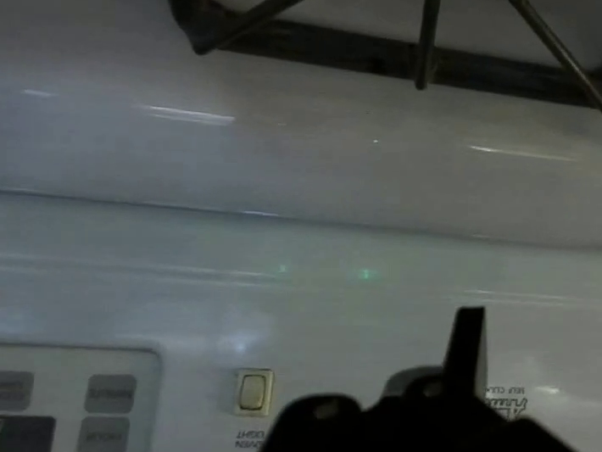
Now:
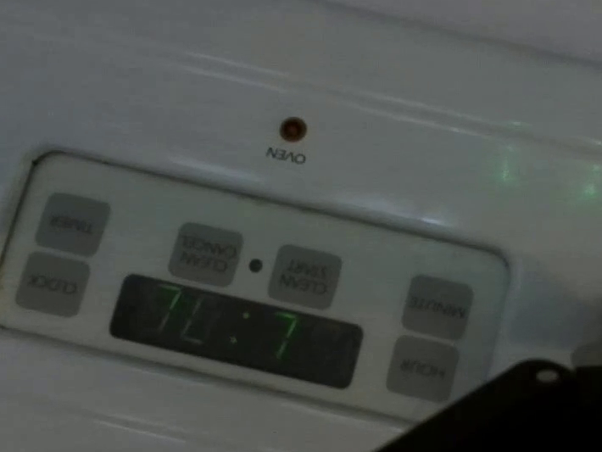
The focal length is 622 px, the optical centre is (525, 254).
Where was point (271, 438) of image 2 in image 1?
out of view
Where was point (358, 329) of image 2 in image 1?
[51, 419]
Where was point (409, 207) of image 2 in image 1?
[82, 330]
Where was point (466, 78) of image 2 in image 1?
[117, 238]
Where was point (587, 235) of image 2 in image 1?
[213, 328]
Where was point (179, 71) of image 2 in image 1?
out of view
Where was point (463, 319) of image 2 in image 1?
[130, 398]
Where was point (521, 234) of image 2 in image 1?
[167, 335]
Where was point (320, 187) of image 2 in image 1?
[11, 328]
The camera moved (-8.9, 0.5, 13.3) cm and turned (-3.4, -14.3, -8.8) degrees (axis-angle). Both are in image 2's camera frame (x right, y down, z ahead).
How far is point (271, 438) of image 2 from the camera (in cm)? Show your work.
In image 1: out of view, so can't triangulate
Estimated depth: about 17.5 cm
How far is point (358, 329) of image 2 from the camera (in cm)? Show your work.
In image 1: (51, 419)
Lens distortion: small
With the camera's turn undone = (51, 419) rotated by (3.4, 14.3, 8.8) degrees = (250, 308)
Disparity in x = 250 - 358 = -108 px
Pixels from centre = 250 - 525 = -275 px
Depth = (focal length * move right - pixels from centre * move ahead) / disparity = (622 * (-8.9) - (-275) * 13.3) / (-108) = (-5535.8 - (-3657.5)) / (-108) = -1878.3 / (-108) = 17.4 cm
